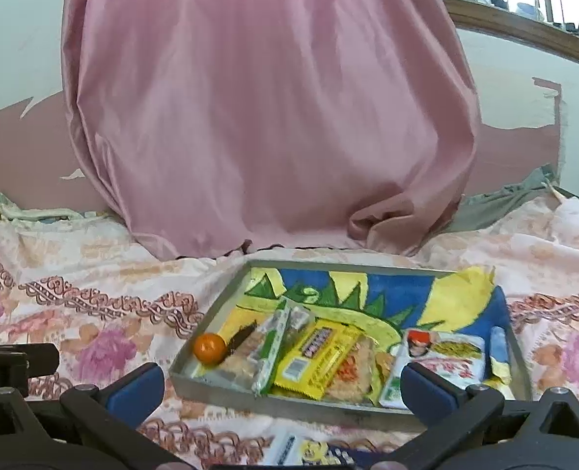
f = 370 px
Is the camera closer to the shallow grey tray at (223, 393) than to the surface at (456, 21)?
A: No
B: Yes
B
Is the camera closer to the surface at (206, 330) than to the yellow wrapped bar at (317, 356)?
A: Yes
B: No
B
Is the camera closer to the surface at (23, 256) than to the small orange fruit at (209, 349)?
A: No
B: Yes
A
